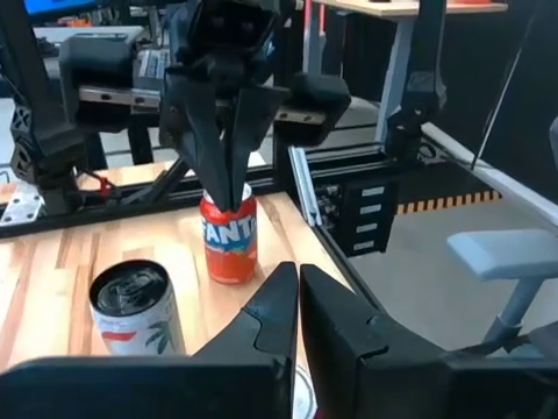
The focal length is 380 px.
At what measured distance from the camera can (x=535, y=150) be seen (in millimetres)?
2165

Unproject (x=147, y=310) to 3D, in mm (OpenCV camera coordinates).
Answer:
(-86, 65, 241)

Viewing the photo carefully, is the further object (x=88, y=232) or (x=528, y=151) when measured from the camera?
(x=528, y=151)

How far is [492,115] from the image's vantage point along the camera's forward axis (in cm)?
238.6

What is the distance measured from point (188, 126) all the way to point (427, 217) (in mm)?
2027

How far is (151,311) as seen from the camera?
0.796ft

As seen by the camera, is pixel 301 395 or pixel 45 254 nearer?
pixel 301 395

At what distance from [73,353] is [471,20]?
2.749 metres

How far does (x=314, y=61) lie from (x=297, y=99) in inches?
125.32

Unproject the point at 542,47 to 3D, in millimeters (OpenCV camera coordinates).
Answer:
(1374, -848, 2015)

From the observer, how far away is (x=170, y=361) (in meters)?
0.034

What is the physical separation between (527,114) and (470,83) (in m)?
0.457

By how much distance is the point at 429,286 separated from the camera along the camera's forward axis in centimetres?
164.0

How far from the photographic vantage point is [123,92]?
0.229 metres

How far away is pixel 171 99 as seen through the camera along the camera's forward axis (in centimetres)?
22.5

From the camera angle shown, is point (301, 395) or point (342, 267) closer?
point (301, 395)

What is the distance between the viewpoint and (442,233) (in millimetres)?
1954
